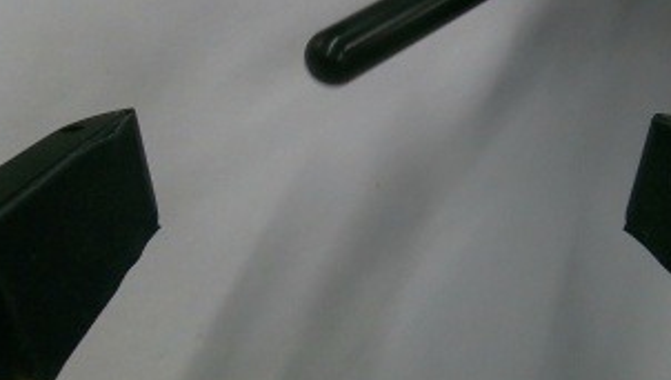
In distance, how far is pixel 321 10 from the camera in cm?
18.2

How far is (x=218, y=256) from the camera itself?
0.149 metres

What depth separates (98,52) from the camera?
0.560ft

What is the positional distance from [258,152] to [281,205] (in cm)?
2.0

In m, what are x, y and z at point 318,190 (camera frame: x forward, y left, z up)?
(0.158, 0.005, 0.000)

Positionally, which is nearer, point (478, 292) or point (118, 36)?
point (478, 292)

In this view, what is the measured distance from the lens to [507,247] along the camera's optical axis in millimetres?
155

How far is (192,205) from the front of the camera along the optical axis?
0.154m

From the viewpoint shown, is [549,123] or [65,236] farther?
[549,123]

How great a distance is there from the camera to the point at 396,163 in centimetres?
16.3

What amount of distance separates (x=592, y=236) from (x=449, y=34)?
9.0cm

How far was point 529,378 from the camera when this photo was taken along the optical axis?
142 millimetres

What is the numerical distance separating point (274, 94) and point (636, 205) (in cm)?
11.9

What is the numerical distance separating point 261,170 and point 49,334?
0.097 meters

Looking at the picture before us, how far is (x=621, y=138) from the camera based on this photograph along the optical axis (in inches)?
6.76

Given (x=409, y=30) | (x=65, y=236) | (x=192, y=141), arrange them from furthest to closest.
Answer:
(x=192, y=141) → (x=409, y=30) → (x=65, y=236)

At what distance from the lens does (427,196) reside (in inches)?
6.28

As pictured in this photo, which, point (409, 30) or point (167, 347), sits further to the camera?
point (167, 347)

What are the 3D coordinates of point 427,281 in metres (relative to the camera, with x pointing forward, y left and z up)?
(0.150, -0.029, -0.028)

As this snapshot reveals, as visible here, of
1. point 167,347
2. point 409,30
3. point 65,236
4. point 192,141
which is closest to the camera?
point 65,236

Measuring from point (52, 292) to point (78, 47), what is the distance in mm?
132

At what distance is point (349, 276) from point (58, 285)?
3.65 inches

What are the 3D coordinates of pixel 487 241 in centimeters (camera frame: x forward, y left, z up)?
(15.6, -5.0, -1.7)
